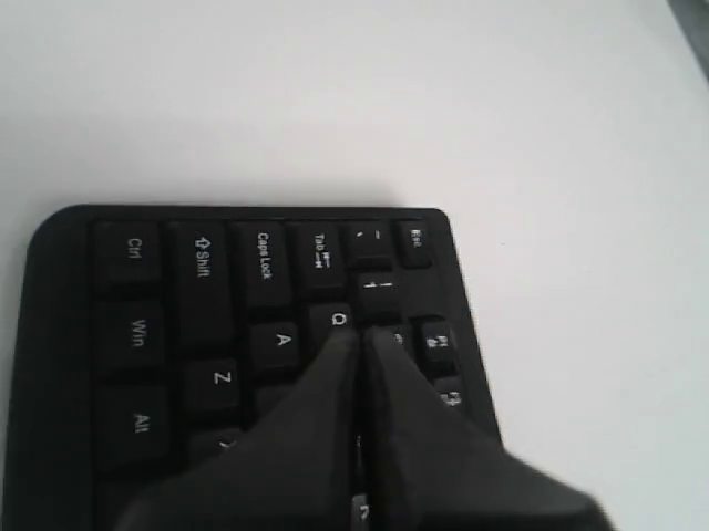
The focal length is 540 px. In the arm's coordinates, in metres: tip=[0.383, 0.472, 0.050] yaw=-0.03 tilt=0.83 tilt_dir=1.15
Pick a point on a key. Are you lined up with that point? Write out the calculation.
Key: at (131, 414)
Spot straight below the gripper: (274, 419)
Offset right in the picture ≈ -0.044 m
Offset up in the picture ≈ -0.001 m
Picture right, in the arm's axes = (cos(yaw), sin(yaw)) = (cos(-0.03), sin(-0.03)) = (1.000, -0.030)
Picture up, in the arm's axes = (-sin(yaw), cos(yaw)) = (0.030, 1.000)
Move = offset right · picture right + offset up · picture up = -0.044 · (1.000, -0.030) + (-0.001) · (0.030, 1.000) = (-0.044, 0.000) m
Target = tip + move = (0.383, 0.472) + (-0.044, 0.000) = (0.339, 0.472) m
Length of the move = √((-0.044)² + 0.000²) = 0.044 m
Lined up (within 0.02 m)? 0.044 ≥ 0.02, so no
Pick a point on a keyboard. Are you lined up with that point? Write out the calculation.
Keyboard: at (173, 321)
Spot straight below the gripper: (274, 419)
Offset right in the picture ≈ -0.038 m
Offset up in the picture ≈ 0.024 m
Picture right, in the arm's axes = (cos(yaw), sin(yaw)) = (cos(-0.03), sin(-0.03)) = (1.000, -0.030)
Picture up, in the arm's axes = (-sin(yaw), cos(yaw)) = (0.030, 1.000)
Move = offset right · picture right + offset up · picture up = -0.038 · (1.000, -0.030) + 0.024 · (0.030, 1.000) = (-0.037, 0.025) m
Target = tip + move = (0.383, 0.472) + (-0.037, 0.025) = (0.346, 0.497) m
Length of the move = √((-0.037)² + 0.025²) = 0.045 m
Lined up (within 0.02 m)? 0.045 ≥ 0.02, so no
